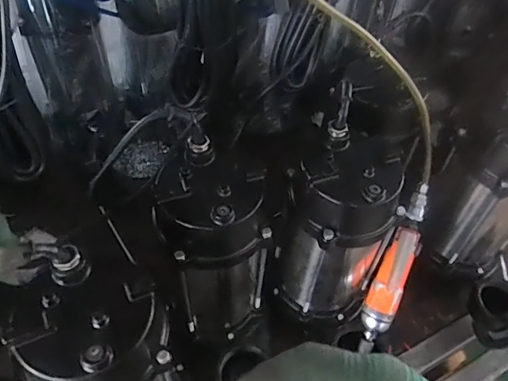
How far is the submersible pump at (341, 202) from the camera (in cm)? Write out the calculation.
Edge pixels: (351, 82), (300, 319)
Physical size ≈ 30.2 cm
Apparent size = sqrt((351 - 300)^2 + (319 - 82)^2) = 242 px
Focal length ≈ 460 px
Distance = focal length * physical size / apparent size = 460 * 30.2 / 242 = 57.4 cm
